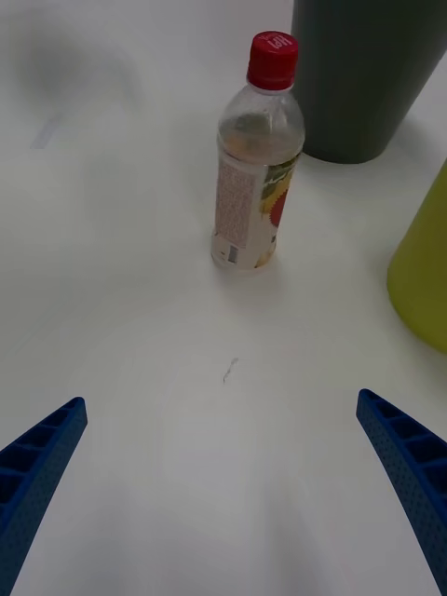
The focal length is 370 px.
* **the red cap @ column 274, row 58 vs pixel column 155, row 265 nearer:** the red cap @ column 274, row 58
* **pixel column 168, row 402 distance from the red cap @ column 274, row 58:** 25.7 cm
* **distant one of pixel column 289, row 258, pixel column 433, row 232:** pixel column 289, row 258
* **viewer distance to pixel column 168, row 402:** 30.1 cm
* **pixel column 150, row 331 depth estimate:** 33.5 cm
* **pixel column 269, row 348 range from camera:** 34.0 cm
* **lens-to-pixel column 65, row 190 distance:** 42.2 cm
